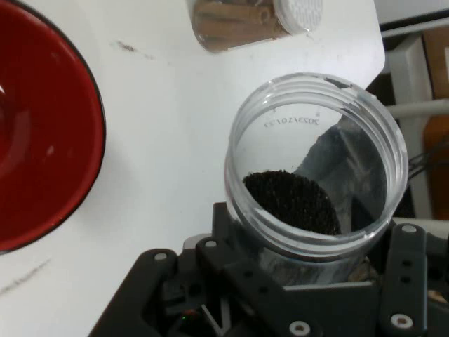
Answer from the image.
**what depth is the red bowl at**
304 mm

